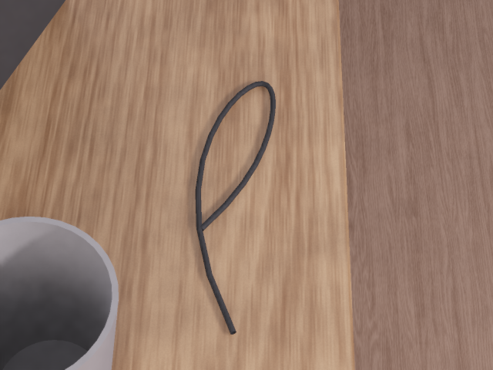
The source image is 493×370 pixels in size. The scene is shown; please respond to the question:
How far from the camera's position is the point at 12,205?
60.4 cm

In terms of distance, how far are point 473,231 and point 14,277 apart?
1.08 m

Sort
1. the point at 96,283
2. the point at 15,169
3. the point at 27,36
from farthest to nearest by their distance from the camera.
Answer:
the point at 27,36
the point at 15,169
the point at 96,283

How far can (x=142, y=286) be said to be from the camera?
1.883ft

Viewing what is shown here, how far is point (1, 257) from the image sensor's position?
1.605 feet

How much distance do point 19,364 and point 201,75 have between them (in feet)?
0.77

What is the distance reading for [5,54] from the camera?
2.129 feet

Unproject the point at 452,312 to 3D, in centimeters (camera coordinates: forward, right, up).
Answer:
(140.3, 29.4, -18.2)

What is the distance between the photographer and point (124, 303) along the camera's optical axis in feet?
1.86

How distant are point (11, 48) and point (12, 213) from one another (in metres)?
0.12

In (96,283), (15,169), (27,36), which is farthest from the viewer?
(27,36)

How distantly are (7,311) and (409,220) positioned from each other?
104.4cm

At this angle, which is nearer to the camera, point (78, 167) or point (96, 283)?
point (96, 283)

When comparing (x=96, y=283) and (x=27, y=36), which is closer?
(x=96, y=283)

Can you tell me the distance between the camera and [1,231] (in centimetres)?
47.6

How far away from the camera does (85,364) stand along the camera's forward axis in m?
0.44

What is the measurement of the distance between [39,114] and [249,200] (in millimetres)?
153

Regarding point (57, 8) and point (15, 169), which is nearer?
point (15, 169)

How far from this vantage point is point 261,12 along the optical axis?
70.5cm

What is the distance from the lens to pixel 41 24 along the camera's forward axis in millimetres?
684

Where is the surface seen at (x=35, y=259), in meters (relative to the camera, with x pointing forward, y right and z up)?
(0.496, -0.106, -0.037)

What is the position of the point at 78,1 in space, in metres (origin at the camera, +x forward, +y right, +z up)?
(0.707, -0.120, 0.131)

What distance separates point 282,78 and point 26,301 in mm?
245
